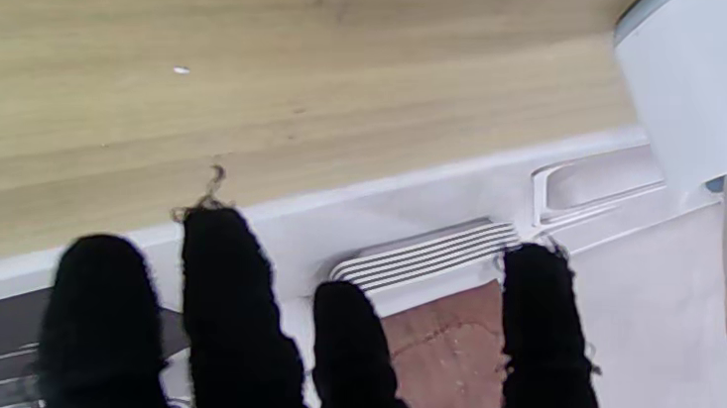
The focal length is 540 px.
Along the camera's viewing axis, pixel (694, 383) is 68.3 cm out.
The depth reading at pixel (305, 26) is 22.7 cm.
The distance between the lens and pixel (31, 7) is 17.5 cm.
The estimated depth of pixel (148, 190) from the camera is 37.4 cm.
